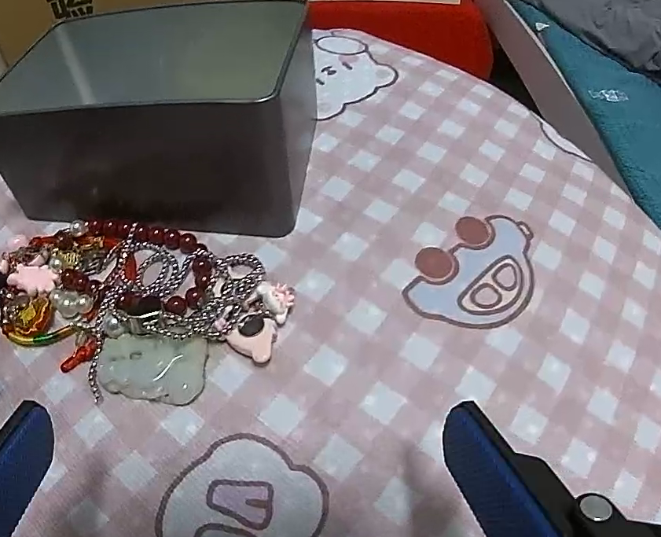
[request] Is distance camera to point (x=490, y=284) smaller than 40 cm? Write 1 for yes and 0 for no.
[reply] 1
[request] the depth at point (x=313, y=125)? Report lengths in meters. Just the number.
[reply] 0.235
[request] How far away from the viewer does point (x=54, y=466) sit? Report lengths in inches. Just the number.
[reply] 5.5
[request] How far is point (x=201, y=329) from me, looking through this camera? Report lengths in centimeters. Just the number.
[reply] 16.8
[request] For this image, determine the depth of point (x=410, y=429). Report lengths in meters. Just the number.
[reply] 0.153
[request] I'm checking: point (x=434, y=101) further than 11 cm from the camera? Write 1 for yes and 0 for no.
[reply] 1
